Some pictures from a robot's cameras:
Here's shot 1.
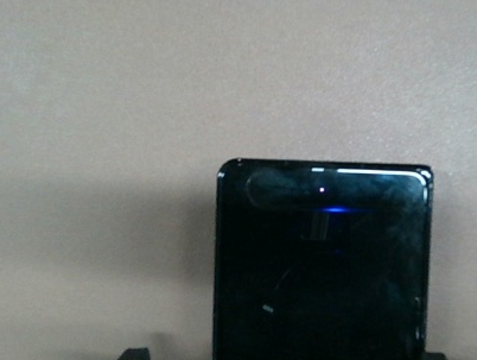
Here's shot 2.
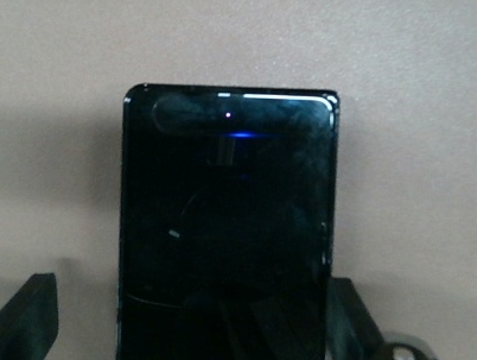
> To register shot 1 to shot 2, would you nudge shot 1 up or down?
up
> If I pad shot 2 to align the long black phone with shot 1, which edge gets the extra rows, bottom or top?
top
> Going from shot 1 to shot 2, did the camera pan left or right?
right
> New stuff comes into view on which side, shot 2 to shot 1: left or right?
left
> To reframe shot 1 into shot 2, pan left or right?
right
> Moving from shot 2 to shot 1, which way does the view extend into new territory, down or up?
up
